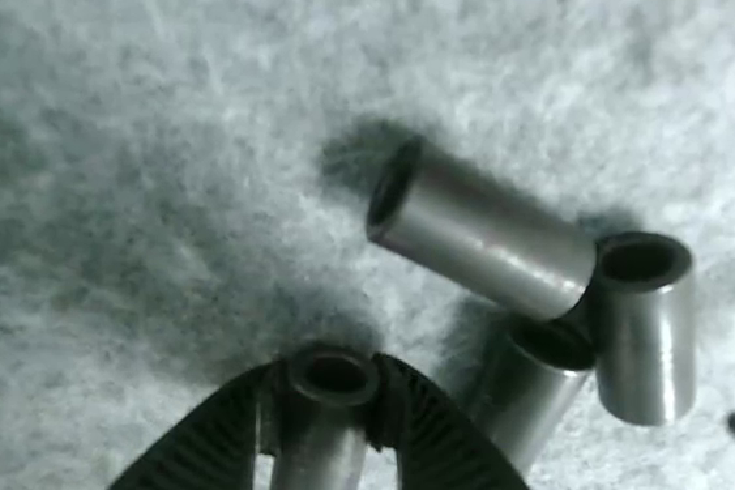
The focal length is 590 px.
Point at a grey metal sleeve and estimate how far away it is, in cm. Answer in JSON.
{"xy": [641, 303], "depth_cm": 9.7}
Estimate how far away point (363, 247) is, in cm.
10.7
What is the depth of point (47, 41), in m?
0.087
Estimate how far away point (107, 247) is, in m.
0.106
